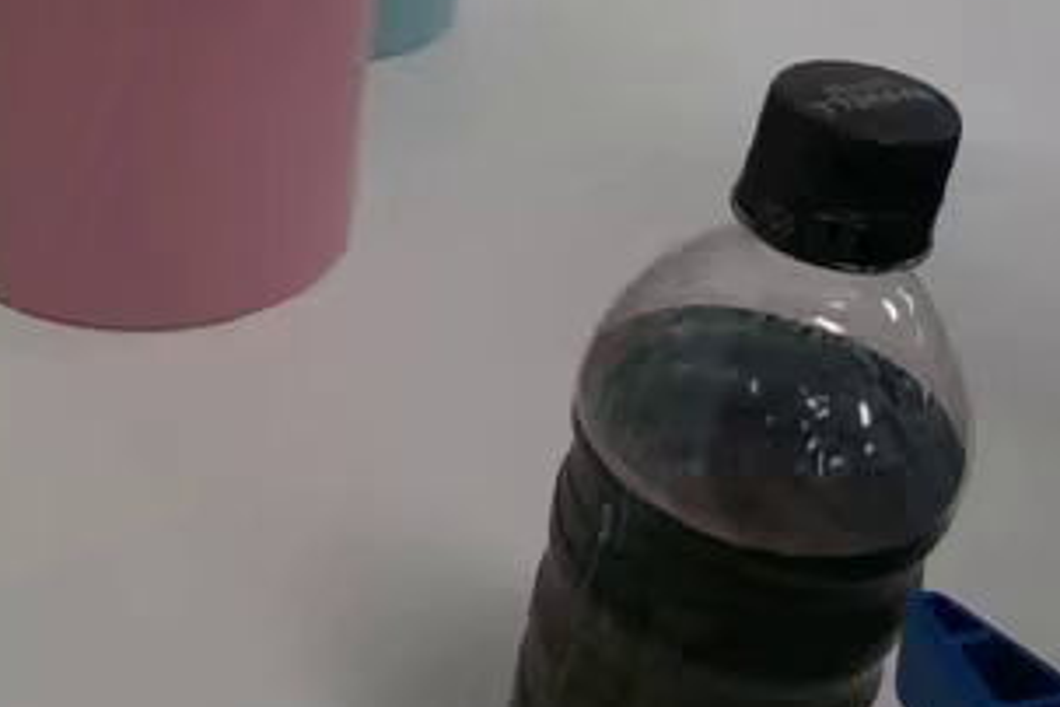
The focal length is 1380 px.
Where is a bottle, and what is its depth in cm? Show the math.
Position in the image: (743, 537)
Endpoints: (561, 468), (934, 548)
Span in the image = √((934 - 561)² + (548 - 468)²) = 381 px
Physical span ≈ 6.5 cm
Distance from the camera = focal length · physical span / span in the image = 1380 · 6.5 / 381 = 23.5 cm
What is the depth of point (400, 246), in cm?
51.4
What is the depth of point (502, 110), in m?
0.612
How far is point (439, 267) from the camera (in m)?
0.502
